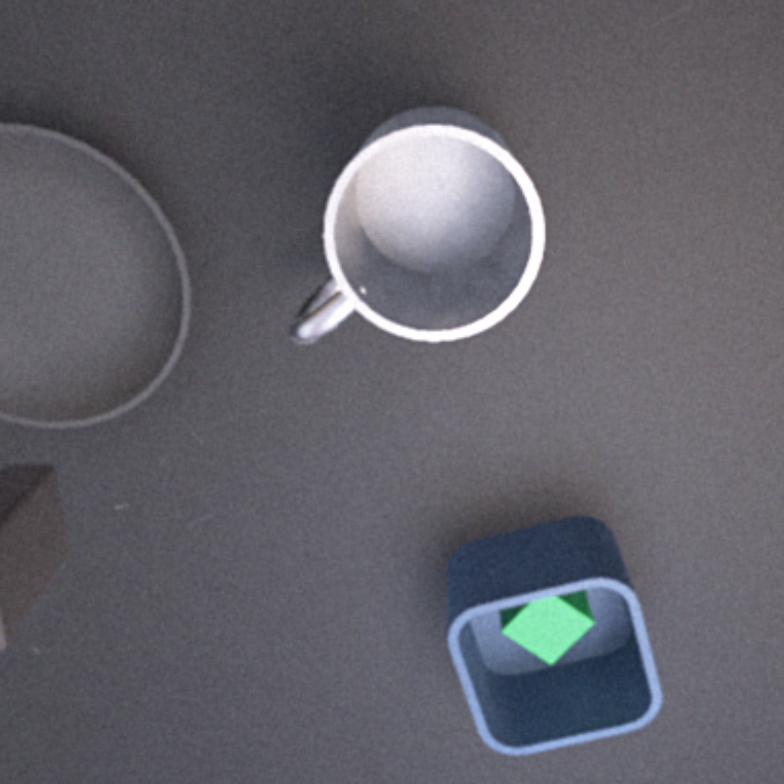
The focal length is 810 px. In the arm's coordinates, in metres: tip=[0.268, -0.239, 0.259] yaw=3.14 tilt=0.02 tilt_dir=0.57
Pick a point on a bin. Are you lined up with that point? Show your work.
Bin: pixel (585, 675)
Going straight down, the gripper lands at: (458, 177)
Offset right in the picture ≈ 0.069 m
Offset up in the picture ≈ -0.257 m
Picture right, in the arm's axes = (cos(yaw), sin(yaw)) = (cos(3.14), sin(3.14)) = (-1.000, 0.002)
Picture up, in the arm's axes = (-sin(yaw), cos(yaw)) = (-0.002, -1.000)
Move = offset right × picture right + offset up × picture up = 0.069 × (-1.000, 0.002) + (-0.257) × (-0.002, -1.000) = (-0.068, 0.257) m
Goal = tip + move = (0.268, -0.239) + (-0.068, 0.257) = (0.200, 0.018) m
Length of the move = √((-0.068)² + 0.257²) = 0.266 m
Lined up (within 0.02 m)? 0.266 ≥ 0.02, so no
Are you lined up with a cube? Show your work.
Cube: pixel (548, 622)
Going straight down, the gripper lands at: (458, 177)
Offset right in the picture ≈ 0.044 m
Offset up in the picture ≈ -0.206 m
Picture right, in the arm's axes = (cos(yaw), sin(yaw)) = (cos(3.14), sin(3.14)) = (-1.000, 0.002)
Picture up, in the arm's axes = (-sin(yaw), cos(yaw)) = (-0.002, -1.000)
Move = offset right × picture right + offset up × picture up = 0.044 × (-1.000, 0.002) + (-0.206) × (-0.002, -1.000) = (-0.044, 0.206) m
Goal = tip + move = (0.268, -0.239) + (-0.044, 0.206) = (0.224, -0.033) m
Length of the move = √((-0.044)² + 0.206²) = 0.211 m
Lined up (within 0.02 m)? 0.211 ≥ 0.02, so no
